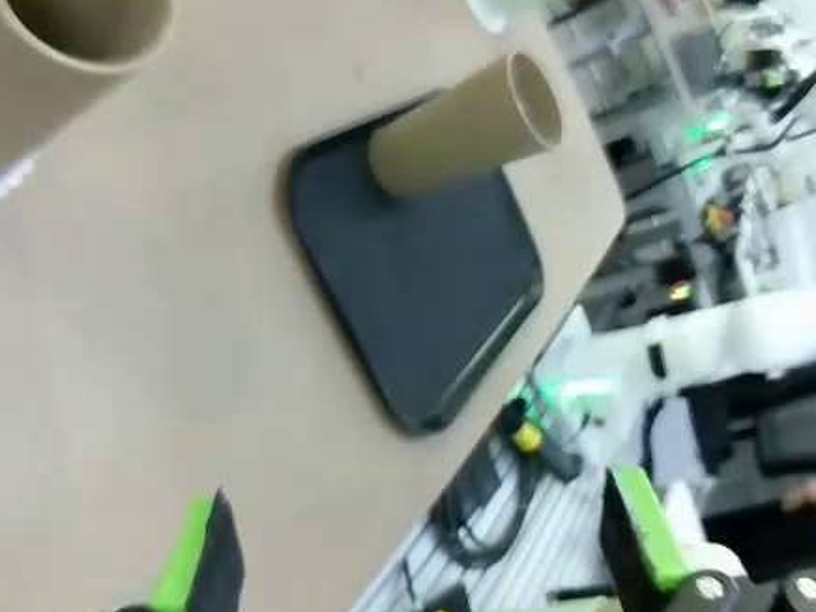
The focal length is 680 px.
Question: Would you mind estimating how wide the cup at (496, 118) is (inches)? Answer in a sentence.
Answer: A grasp on the cup at (496, 118) requires a jaw opening of about 2.8in.

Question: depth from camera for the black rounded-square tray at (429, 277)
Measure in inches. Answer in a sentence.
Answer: The black rounded-square tray at (429, 277) sits 23.2in from the camera.

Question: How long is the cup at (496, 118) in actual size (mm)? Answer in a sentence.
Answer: The length of the cup at (496, 118) is about 160mm.

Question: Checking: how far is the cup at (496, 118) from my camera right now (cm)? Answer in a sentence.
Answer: The camera sees the cup at (496, 118) at a depth of 46.7cm.

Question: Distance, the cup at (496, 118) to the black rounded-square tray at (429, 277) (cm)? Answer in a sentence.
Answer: A string stretched from the cup at (496, 118) to the black rounded-square tray at (429, 277) would measure 17.3cm.

